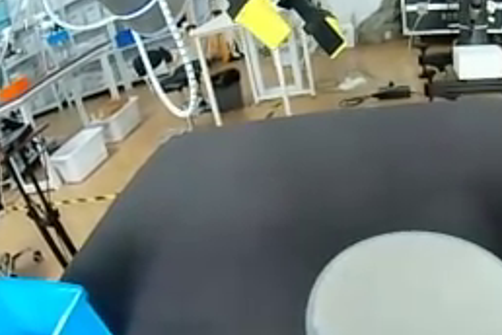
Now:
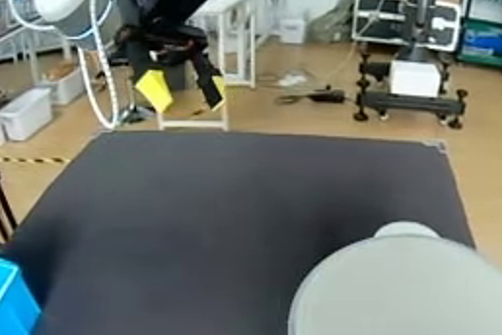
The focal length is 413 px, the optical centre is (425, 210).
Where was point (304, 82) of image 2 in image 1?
[365, 83]
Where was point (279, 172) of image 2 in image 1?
[402, 140]
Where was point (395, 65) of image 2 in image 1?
[458, 51]
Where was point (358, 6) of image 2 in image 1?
[405, 1]
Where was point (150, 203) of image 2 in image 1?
[250, 194]
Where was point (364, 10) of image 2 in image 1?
[412, 4]
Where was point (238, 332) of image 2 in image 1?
hidden
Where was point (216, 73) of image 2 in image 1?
[327, 16]
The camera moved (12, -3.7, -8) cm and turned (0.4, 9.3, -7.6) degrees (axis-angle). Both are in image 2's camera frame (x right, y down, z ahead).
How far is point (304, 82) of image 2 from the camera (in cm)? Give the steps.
Match in image 1: (365, 83)
Lens distortion: too large to triangulate
Depth ≈ 281.0 cm
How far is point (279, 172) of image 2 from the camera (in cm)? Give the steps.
Match in image 1: (402, 140)
Lens distortion: too large to triangulate
Depth ≈ 59.9 cm
